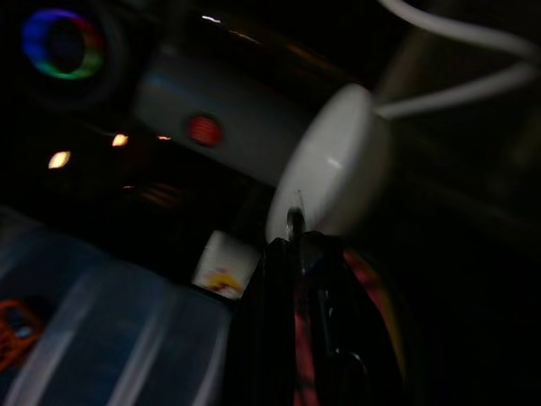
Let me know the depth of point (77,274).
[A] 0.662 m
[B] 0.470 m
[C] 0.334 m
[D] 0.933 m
B

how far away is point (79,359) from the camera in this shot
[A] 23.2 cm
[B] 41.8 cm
B

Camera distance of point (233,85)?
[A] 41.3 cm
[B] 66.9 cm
A

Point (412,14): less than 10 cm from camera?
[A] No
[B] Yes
A

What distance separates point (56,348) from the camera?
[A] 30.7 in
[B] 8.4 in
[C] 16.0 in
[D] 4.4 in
C

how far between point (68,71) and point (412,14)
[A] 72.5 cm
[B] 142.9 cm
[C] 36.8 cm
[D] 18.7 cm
C

